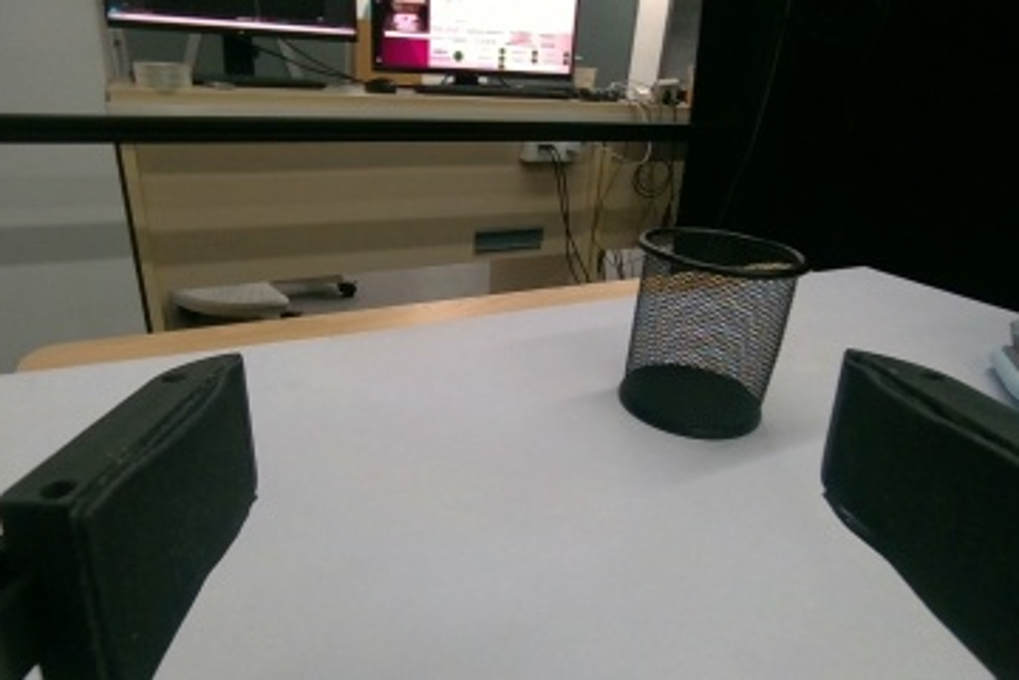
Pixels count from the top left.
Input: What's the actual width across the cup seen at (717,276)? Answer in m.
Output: I'd put it at 0.078 meters.
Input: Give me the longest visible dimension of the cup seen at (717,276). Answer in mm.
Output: Probably 124 millimeters.
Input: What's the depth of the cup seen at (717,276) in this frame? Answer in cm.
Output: Estimated at 30.4 centimeters.
